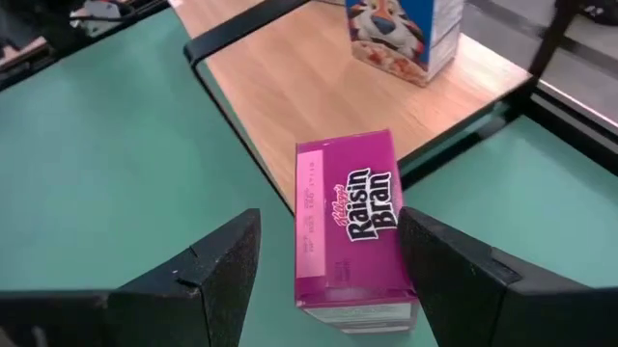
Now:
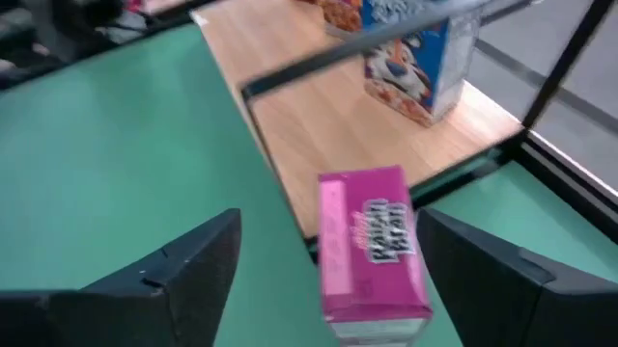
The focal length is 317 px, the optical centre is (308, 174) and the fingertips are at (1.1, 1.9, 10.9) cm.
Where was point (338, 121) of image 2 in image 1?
[327, 92]
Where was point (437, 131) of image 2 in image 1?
[435, 90]
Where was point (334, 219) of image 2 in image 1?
[311, 193]
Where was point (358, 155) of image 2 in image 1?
[351, 126]
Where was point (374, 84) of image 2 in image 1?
[361, 46]
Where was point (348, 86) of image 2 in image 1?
[335, 53]
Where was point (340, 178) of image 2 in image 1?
[321, 147]
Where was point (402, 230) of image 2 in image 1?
[386, 203]
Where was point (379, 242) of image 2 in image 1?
[360, 217]
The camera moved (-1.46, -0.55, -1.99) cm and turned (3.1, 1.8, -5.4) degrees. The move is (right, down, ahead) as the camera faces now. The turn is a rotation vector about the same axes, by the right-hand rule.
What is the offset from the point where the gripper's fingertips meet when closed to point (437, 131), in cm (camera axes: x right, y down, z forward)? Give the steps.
In image 1: (435, 90)
Lens distortion: small
Without the rotation = (435, 90) rotated by (-3.1, -1.8, 5.4) degrees = (429, 120)
Shift in y = 120 - 131 = -11 px
Pixels from centre = 120 - 174 = -54 px
Depth = (focal length * move down - pixels from centre * move ahead) / shift = (317 * (-0.55) - (-54) * (-1.99)) / (-11) = (-174.35 - 107.46) / (-11) = -281.81 / (-11) = 25.6 cm
Right of the camera = (x - centre x) * depth / focal length = (437 - 308) * 25.6 / 317 = 10.4 cm
Down from the camera = (y - centre y) * depth / focal length = (131 - 174) * 25.6 / 317 = -3.5 cm
Offset = (right, down, depth) - fingertips = (10.4, -3.5, 25.6) - (1.1, 1.9, 10.9) = (9.3, -5.4, 14.7) cm
Would closing now pinch that exact spot? no
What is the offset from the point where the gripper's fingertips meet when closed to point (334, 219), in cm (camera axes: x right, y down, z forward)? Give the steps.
In image 1: (311, 193)
Lens distortion: small
Without the rotation = (311, 193) rotated by (-3.1, -1.8, 5.4) degrees = (298, 210)
Shift in x = 298 - 334 = -36 px
Pixels from centre = 298 - 308 = -10 px
Depth = (focal length * move right - pixels from centre * move ahead) / shift = (317 * (-1.46) - (-10) * (-1.99)) / (-36) = (-462.82 - 19.9) / (-36) = -482.72 / (-36) = 13.4 cm
Right of the camera = (x - centre x) * depth / focal length = (334 - 308) * 13.4 / 317 = 1.1 cm
Down from the camera = (y - centre y) * depth / focal length = (219 - 174) * 13.4 / 317 = 1.9 cm
Offset = (right, down, depth) - fingertips = (1.1, 1.9, 13.4) - (1.1, 1.9, 10.9) = (0.0, 0.0, 2.5) cm
Would closing now pinch that exact spot? no
